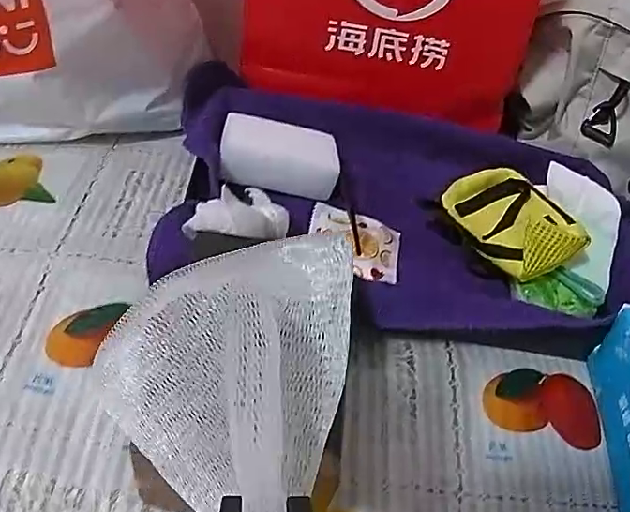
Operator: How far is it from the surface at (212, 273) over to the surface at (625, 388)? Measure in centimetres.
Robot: 26.0 centimetres
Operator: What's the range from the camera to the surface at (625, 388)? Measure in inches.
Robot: 11.4 inches
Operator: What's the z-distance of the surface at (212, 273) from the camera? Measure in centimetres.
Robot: 14.6 centimetres
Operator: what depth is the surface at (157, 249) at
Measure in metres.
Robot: 0.299 metres
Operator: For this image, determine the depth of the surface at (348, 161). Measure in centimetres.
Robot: 45.6 centimetres
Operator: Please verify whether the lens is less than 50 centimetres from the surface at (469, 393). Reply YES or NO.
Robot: YES
